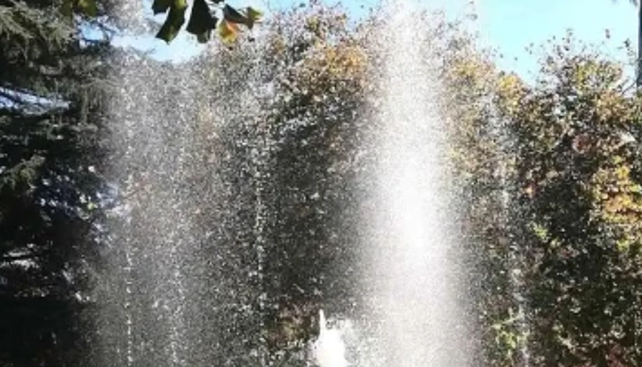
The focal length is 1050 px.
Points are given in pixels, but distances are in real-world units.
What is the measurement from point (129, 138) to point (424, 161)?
625 cm

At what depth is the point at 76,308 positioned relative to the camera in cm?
2065

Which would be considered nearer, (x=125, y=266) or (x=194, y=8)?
(x=194, y=8)

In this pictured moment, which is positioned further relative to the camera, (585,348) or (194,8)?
(585,348)

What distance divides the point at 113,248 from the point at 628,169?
10408mm

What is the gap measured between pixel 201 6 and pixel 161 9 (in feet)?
0.56

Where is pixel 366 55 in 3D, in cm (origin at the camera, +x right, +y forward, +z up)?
(91, 2115, 257)

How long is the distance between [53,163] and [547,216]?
31.3 feet

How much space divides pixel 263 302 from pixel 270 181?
2390 millimetres

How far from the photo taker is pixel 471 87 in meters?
20.5

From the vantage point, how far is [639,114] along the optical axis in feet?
72.2

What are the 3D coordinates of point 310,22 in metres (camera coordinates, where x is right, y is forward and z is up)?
(-0.22, 23.00, 3.48)

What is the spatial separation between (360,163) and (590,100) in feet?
16.3

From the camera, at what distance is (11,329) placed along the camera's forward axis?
1977 cm

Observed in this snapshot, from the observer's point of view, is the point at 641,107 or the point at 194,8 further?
the point at 641,107

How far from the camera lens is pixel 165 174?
71.4 feet

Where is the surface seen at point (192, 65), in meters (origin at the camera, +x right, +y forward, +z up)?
(-2.68, 22.63, 2.47)

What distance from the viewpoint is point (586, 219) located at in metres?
19.4

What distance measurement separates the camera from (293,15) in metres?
23.7

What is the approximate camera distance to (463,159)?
63.4 feet

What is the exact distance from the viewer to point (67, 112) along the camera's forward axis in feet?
71.0
